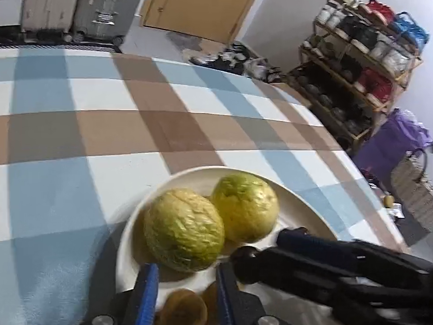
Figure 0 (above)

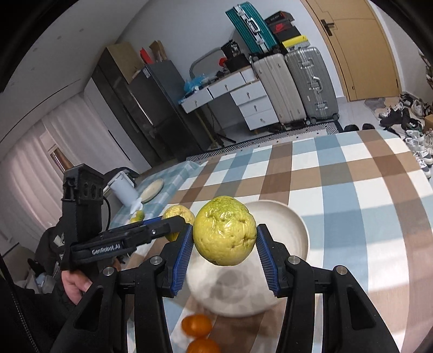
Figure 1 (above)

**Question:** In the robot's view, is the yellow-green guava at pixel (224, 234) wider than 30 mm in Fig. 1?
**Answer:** yep

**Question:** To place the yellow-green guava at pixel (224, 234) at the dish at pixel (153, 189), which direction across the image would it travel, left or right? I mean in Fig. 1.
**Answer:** left

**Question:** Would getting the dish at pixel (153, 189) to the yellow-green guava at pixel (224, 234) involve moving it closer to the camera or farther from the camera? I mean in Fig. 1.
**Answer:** closer

